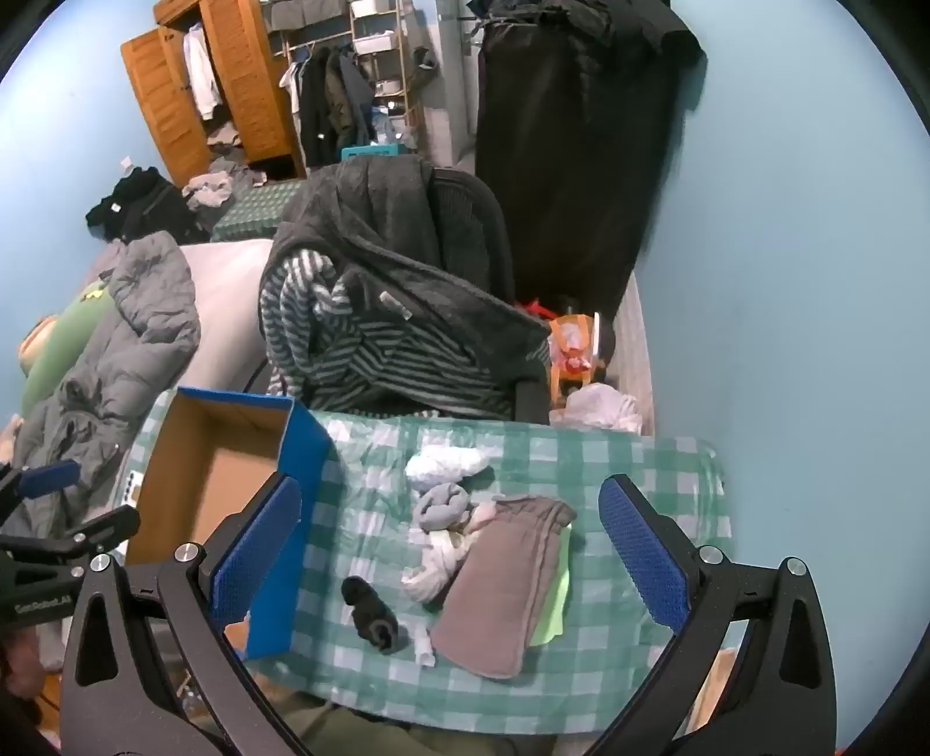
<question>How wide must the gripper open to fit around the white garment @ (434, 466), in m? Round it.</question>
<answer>0.04</answer>
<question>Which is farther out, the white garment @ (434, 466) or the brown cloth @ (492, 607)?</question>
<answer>white garment</answer>
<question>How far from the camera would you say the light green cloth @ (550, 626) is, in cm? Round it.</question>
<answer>31</answer>
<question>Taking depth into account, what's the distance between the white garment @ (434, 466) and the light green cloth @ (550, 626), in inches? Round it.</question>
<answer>9</answer>
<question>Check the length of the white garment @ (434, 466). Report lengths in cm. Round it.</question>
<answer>9</answer>
